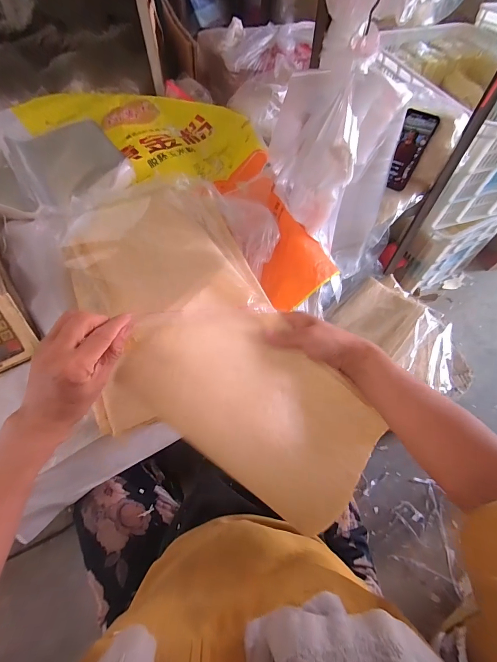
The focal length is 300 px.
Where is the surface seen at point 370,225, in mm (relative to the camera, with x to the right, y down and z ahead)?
(253, -219, 629)

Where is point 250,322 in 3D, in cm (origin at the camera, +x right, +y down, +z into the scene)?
(0.3, -1.0, 36.9)

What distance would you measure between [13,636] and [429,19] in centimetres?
229.2

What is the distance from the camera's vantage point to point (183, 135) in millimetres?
755

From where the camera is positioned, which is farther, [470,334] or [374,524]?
[470,334]

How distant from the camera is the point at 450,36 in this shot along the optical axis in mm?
1043

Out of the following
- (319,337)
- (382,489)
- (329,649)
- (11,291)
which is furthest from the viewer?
(382,489)

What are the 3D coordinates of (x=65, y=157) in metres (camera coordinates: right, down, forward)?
(-0.414, -0.394, 0.687)

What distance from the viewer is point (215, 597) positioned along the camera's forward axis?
275 mm

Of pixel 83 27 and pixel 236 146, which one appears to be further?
pixel 83 27

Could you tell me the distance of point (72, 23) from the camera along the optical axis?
95.0 centimetres

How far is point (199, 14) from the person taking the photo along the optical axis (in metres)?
1.634

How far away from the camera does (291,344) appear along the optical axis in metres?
0.369

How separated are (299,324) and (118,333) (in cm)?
20.5

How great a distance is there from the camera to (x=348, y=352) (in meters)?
0.369

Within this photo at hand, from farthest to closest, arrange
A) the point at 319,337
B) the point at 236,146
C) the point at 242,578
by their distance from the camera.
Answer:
the point at 236,146, the point at 319,337, the point at 242,578

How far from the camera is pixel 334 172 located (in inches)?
17.27

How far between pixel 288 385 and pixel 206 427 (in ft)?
0.341

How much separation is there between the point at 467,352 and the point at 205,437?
1.228 m

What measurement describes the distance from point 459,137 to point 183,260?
2.112 ft

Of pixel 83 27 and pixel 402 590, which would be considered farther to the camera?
pixel 83 27

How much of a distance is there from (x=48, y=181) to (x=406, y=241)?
89.6 centimetres

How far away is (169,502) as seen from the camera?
54.3 cm
